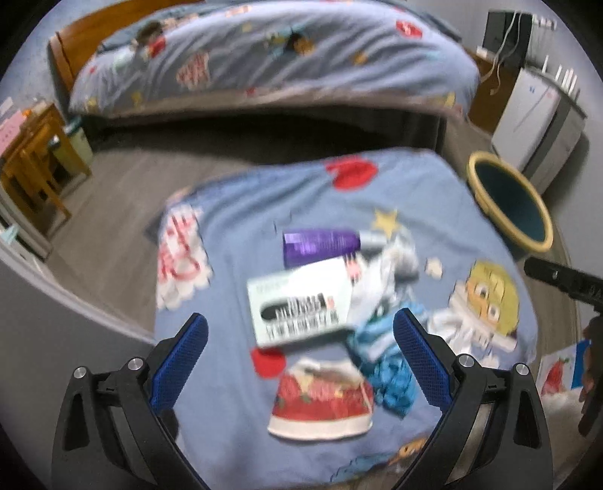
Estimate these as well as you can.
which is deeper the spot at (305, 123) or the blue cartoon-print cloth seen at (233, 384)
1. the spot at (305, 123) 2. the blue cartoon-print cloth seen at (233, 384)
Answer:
1.
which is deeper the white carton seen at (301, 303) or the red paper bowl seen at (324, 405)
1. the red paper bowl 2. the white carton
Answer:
2.
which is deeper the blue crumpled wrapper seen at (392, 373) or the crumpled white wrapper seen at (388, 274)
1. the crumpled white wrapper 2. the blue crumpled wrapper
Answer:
1.
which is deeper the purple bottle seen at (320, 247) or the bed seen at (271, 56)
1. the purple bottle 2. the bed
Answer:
2.
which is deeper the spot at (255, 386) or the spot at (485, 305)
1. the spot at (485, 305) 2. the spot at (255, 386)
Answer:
1.
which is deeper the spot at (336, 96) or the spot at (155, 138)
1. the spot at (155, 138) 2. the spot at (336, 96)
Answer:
1.
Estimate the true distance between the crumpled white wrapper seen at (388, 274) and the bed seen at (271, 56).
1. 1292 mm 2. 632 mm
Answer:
2.
